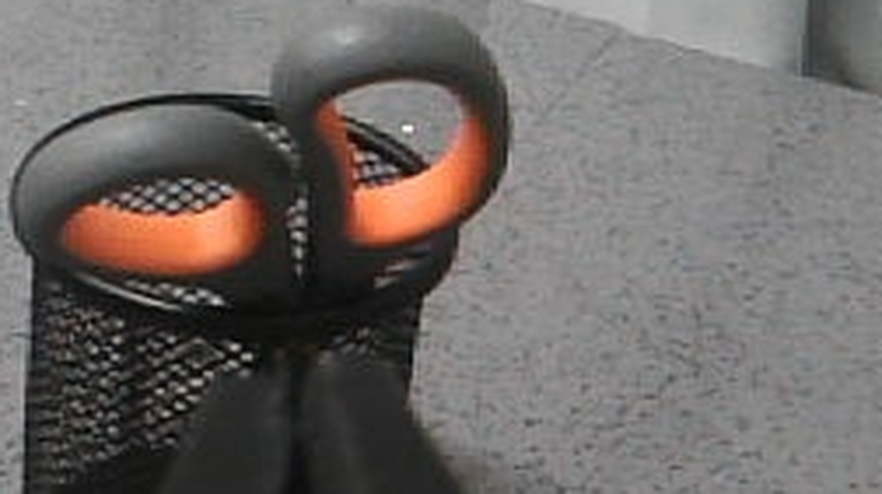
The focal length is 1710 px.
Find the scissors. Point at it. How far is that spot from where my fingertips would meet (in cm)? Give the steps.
Where the fingertips would meet: pixel (314, 491), depth ≈ 11.7 cm
Scissors: pixel (264, 239), depth ≈ 26.6 cm
Ahead = object depth − fingertip depth = 26.6 − 11.7 = 14.9 cm
Right of the fingertips ≈ -0.7 cm
Down from the fingertips ≈ 0.1 cm
Straight-line distance = √(ahead² + right² + down²) = √(14.9² + (-0.7)² + 0.1²) = 14.9 cm
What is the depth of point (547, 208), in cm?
55.0
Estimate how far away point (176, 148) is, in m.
0.253
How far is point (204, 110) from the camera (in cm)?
25.9
